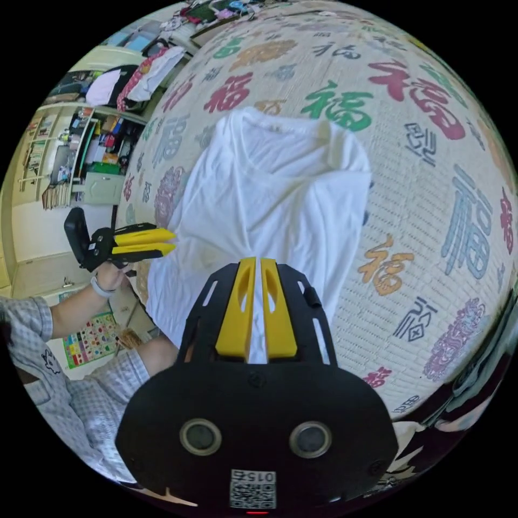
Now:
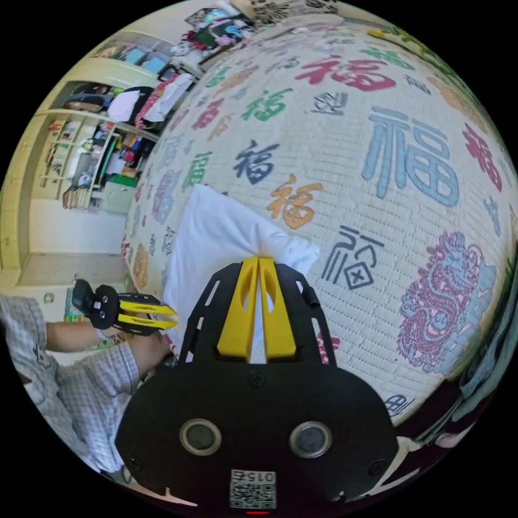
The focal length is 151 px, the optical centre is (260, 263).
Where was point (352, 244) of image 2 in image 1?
[420, 311]
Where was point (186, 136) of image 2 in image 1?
[197, 119]
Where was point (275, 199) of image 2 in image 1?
[369, 261]
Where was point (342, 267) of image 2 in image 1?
[409, 327]
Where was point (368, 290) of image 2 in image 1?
[418, 341]
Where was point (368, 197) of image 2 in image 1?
[439, 273]
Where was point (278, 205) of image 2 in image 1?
[371, 269]
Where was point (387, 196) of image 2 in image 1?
[450, 274]
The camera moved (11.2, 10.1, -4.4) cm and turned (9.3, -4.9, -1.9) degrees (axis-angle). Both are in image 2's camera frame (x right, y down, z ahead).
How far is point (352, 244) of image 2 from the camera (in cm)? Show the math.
In image 1: (420, 311)
Lens distortion: too large to triangulate
Estimated depth ≈ 13.2 cm
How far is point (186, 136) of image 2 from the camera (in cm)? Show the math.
In image 1: (197, 119)
Lens distortion: too large to triangulate
Estimated depth ≈ 32.5 cm
